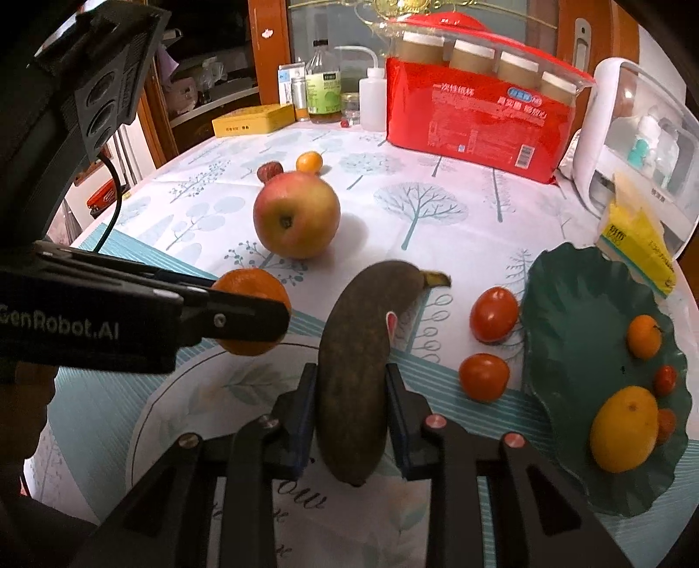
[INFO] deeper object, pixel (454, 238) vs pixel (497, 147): pixel (497, 147)
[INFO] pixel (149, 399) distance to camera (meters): 0.137
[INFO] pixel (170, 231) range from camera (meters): 0.255
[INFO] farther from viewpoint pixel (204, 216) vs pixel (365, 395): pixel (204, 216)
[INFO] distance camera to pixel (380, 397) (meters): 0.102
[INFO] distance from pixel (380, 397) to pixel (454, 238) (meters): 0.176
